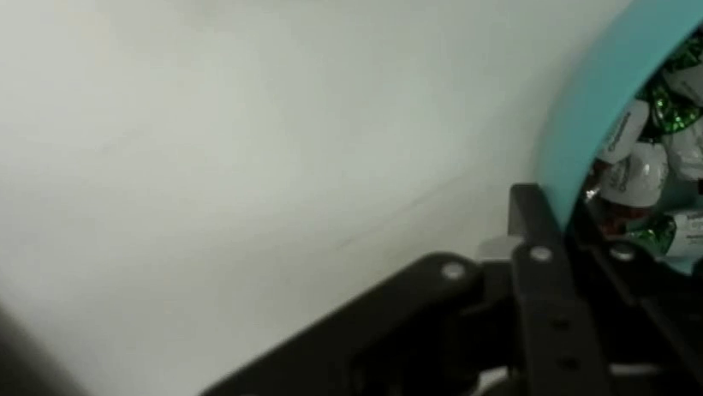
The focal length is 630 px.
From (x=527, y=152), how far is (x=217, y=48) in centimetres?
10.2

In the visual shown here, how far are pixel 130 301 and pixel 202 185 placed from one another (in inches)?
2.08

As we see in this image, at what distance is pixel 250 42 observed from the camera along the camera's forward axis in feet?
0.59

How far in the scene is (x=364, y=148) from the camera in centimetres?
20.0

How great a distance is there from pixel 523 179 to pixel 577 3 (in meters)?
0.06

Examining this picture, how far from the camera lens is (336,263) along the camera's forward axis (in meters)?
0.22

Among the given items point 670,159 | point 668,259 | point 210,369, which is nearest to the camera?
point 670,159

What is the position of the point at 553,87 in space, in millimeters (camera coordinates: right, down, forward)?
(64, -35, 190)

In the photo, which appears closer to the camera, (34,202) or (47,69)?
(47,69)

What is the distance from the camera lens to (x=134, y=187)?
0.20 metres

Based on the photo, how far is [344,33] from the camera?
0.593ft

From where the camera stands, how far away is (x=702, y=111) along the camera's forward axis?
16.9cm

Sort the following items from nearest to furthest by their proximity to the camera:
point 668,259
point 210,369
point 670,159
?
point 670,159 < point 668,259 < point 210,369

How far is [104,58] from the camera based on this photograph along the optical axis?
183 millimetres

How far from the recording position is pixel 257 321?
234 mm

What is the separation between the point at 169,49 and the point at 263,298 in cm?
9.3

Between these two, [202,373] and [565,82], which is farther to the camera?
[202,373]

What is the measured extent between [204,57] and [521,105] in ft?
0.32

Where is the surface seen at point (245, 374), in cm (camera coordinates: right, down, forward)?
(-1.5, 2.6, 9.7)

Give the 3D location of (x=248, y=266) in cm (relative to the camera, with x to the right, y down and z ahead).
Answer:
(-3.4, 2.3, 22.2)

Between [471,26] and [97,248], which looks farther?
[97,248]

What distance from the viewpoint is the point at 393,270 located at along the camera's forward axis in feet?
0.74

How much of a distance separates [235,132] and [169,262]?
5.4 centimetres
